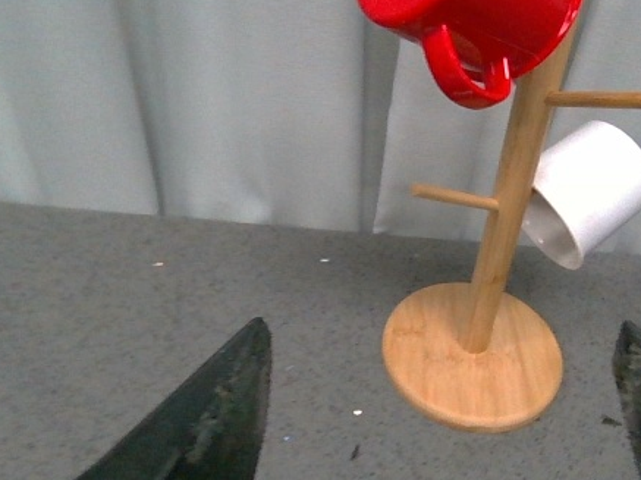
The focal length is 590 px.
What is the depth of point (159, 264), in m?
0.476
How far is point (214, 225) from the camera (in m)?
0.522
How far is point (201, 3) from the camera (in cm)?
42.2
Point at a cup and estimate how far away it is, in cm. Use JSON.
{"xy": [594, 179], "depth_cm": 33.4}
